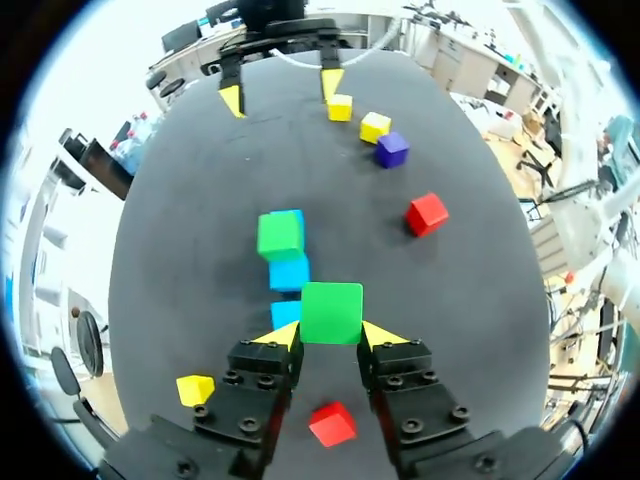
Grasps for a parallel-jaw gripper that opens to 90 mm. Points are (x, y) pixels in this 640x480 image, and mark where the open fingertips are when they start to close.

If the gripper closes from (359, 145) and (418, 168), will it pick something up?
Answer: Yes

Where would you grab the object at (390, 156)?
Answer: [[357, 154], [418, 156]]

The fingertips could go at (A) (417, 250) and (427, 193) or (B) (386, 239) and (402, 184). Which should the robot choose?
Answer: A

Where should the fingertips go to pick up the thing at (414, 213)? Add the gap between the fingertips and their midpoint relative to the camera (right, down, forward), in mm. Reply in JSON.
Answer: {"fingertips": [[409, 199], [437, 240]], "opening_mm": 55, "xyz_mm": [102, -27, 212]}

